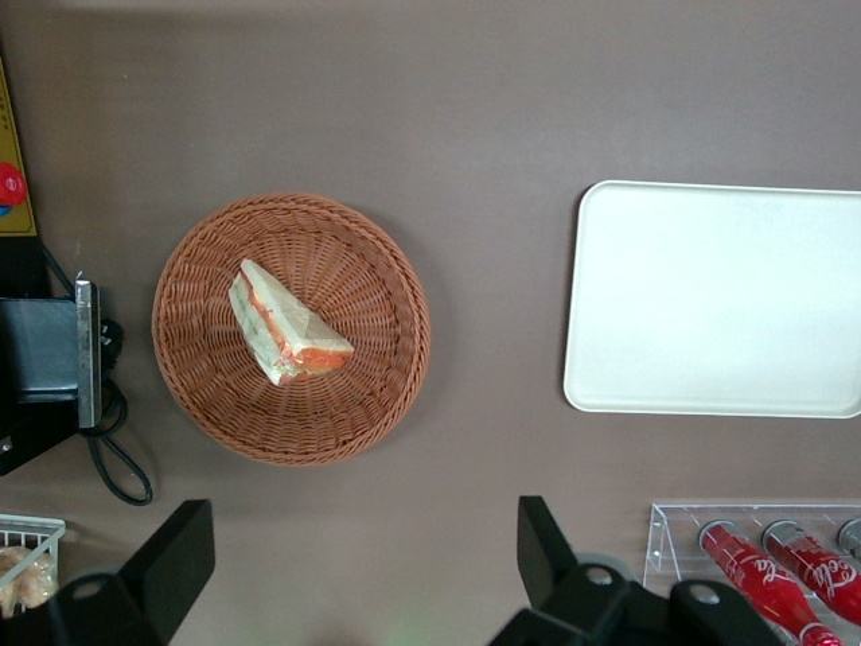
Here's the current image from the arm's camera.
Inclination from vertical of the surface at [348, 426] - 38°
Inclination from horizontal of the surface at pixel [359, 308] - 3°
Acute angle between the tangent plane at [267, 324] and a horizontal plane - 44°
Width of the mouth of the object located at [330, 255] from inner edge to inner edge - 27.4 centimeters
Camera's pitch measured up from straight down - 11°
